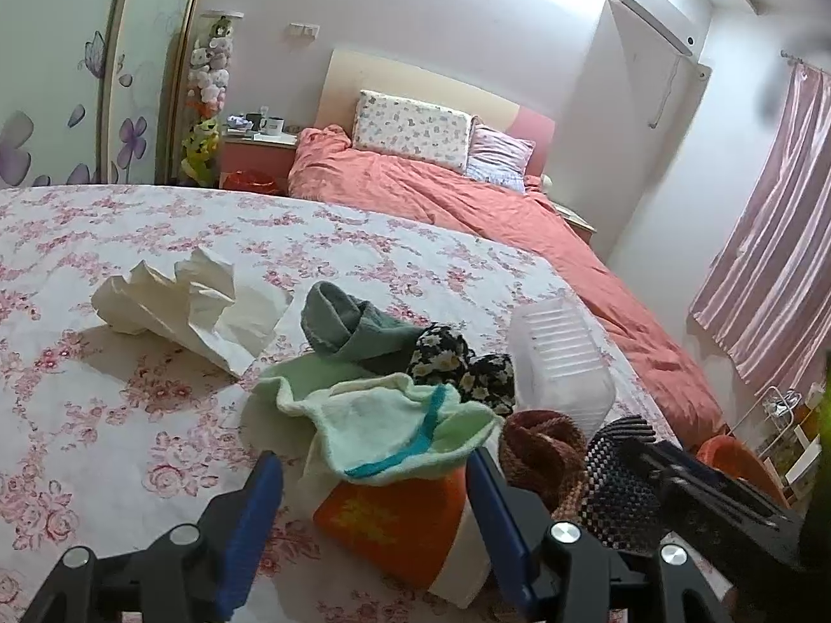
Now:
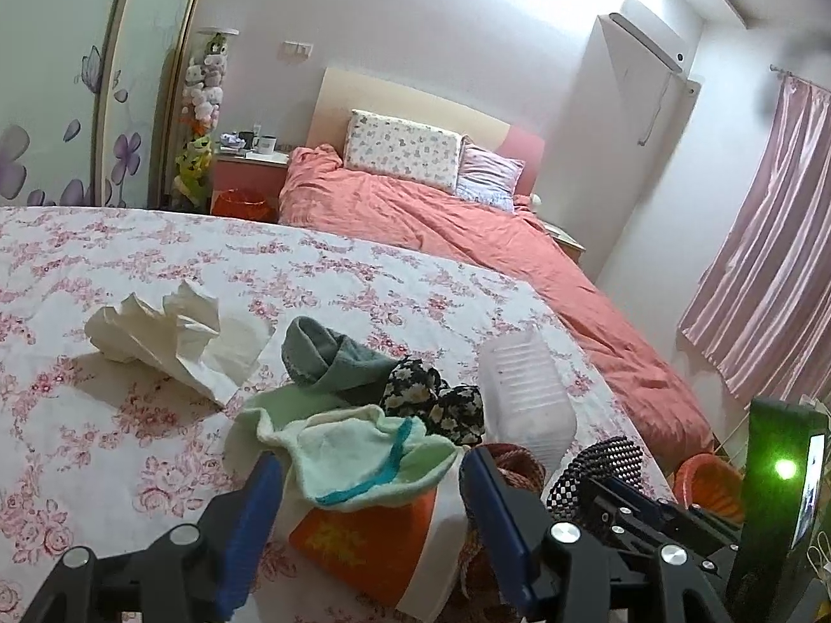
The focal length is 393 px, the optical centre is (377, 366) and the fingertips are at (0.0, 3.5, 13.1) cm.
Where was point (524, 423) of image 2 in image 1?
[559, 391]
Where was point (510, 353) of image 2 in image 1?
[543, 319]
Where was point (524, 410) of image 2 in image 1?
[559, 377]
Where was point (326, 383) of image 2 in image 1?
[348, 352]
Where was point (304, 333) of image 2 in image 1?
[325, 298]
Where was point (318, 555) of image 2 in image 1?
[345, 534]
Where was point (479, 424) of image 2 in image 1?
[510, 394]
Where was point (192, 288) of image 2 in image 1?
[205, 254]
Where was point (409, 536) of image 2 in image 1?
[444, 511]
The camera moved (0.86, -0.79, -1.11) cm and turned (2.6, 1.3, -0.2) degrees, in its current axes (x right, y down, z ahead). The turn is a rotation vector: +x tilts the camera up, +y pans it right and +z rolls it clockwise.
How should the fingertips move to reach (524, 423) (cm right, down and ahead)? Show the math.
Same point in image 1: (559, 391)
Lens distortion: too large to triangulate
Depth ≈ 16.7 cm
Right of the camera ≈ 6.6 cm
Down from the camera ≈ 2.6 cm
Offset = (right, down, depth) - fingertips = (6.6, 2.6, 16.7) - (0.0, 3.5, 13.1) = (6.6, -0.9, 3.6) cm
Would the fingertips close on that exact spot? no
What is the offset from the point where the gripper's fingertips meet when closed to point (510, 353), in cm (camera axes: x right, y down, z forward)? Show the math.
Same point in image 1: (543, 319)
Lens distortion: too large to triangulate
Depth ≈ 19.0 cm
Right of the camera ≈ 6.7 cm
Down from the camera ≈ -0.6 cm
Offset = (right, down, depth) - fingertips = (6.7, -0.6, 19.0) - (0.0, 3.5, 13.1) = (6.7, -4.1, 5.9) cm
Would the fingertips close on that exact spot? no
